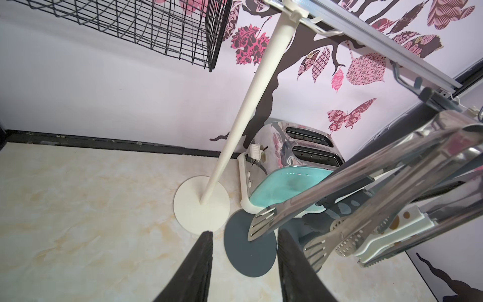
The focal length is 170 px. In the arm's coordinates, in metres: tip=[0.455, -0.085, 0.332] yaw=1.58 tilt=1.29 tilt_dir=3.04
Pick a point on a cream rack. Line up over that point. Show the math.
Cream rack: pixel (243, 118)
Spot straight below the gripper: below the picture
Gap right in the picture ~ 0.012 m
Gap up in the picture ~ 0.157 m
Picture right, in the arm's axes = (cos(yaw), sin(yaw)) = (cos(1.58), sin(1.58)) = (-0.009, 1.000)
Picture up, in the arm's axes = (-sin(yaw), cos(yaw)) = (-1.000, -0.009)
Move = gap right * picture right + gap up * picture up = 0.012 * (-0.009, 1.000) + 0.157 * (-1.000, -0.009) = (-0.157, 0.011) m
Goal = tip + move = (0.455, -0.085) + (-0.157, 0.011) = (0.298, -0.074) m
Length of the move = sqrt((-0.157)**2 + 0.011**2) = 0.157 m
Lined up before the move (within 0.02 m)? 0.157 >= 0.02, so no
